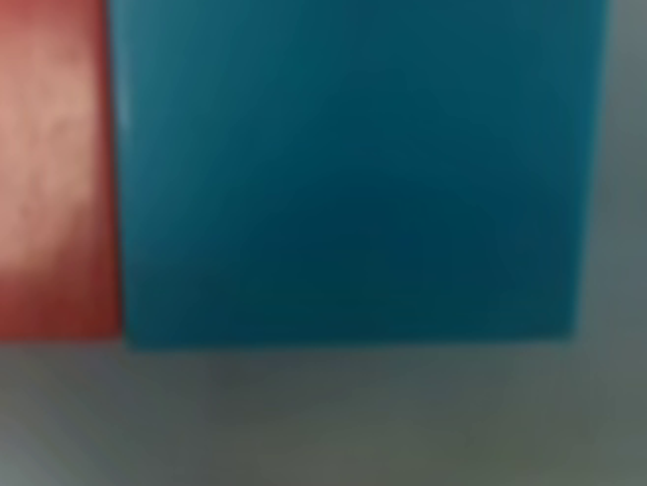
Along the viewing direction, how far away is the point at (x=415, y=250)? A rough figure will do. around 10 cm
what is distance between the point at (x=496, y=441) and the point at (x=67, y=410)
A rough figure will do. around 6 cm
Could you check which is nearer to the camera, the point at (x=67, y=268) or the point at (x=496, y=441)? the point at (x=67, y=268)
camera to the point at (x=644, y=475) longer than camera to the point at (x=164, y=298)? yep
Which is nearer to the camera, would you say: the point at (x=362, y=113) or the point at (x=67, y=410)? the point at (x=362, y=113)
